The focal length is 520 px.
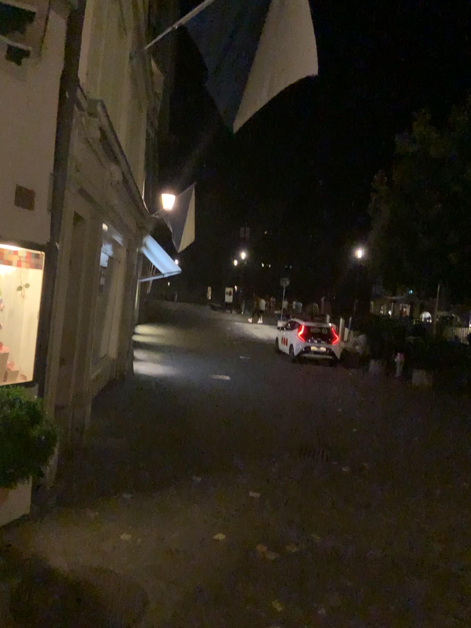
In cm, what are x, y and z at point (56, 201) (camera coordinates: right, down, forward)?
(-129, -77, 378)

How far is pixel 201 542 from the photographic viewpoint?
3602mm

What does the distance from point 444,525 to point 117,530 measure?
8.80 ft

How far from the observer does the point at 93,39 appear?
180 inches

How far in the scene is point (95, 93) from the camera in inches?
183

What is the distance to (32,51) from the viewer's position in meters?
3.28

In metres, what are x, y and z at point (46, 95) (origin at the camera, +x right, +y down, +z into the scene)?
(-1.28, -1.44, 3.57)

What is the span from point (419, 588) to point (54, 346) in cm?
318

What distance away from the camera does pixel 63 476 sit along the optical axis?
4625 millimetres

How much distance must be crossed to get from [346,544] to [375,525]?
20.6 inches

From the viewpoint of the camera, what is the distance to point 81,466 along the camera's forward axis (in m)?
4.93

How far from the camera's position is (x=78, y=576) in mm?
2967

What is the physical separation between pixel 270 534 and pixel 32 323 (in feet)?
7.59

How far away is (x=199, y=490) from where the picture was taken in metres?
4.62

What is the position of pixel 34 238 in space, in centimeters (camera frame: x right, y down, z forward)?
(-138, -48, 360)

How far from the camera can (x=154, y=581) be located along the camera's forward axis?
302 cm
